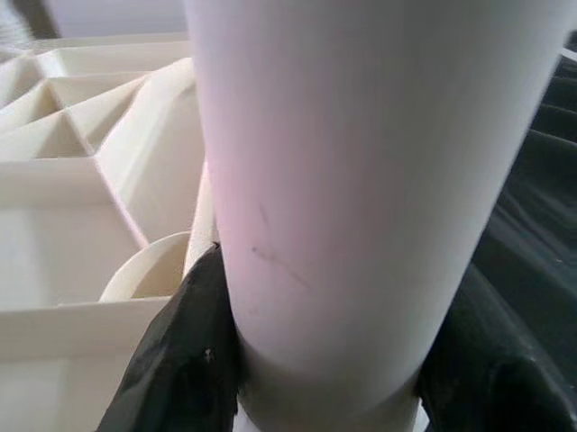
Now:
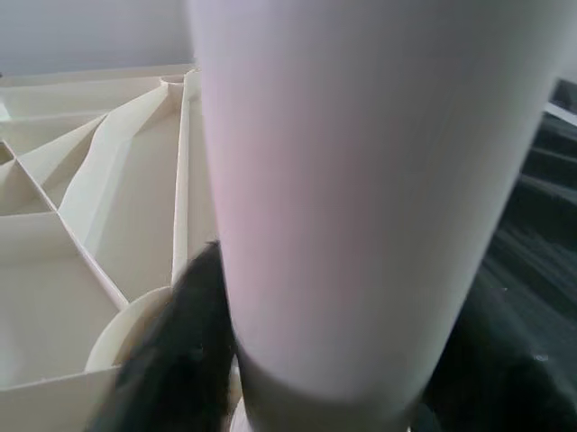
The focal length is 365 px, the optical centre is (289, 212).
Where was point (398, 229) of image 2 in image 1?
[370, 95]
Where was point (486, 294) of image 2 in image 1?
on the gripper
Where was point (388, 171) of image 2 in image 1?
[355, 12]
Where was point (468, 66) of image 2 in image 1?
out of view
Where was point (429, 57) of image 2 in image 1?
out of view
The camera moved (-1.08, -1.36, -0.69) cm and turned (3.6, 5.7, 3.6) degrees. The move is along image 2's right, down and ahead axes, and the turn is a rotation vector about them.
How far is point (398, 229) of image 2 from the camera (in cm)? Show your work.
Match in image 1: (370, 95)
Lens distortion: small
Without the rotation = (370, 95) rotated by (-3.6, -5.7, -3.6) degrees = (325, 118)
Shift in y = 118 - 229 = -111 px
Pixels from centre = 118 - 212 = -94 px
Depth = (focal length * move down - pixels from centre * move ahead) / shift = (365 * (-1.36) - (-94) * (-0.69)) / (-111) = (-496.4 - 64.86) / (-111) = -561.26 / (-111) = 5.1 cm
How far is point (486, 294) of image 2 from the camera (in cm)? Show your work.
Match in image 1: it moves with the camera, so can't triangulate
Estimated depth ≈ 6.1 cm
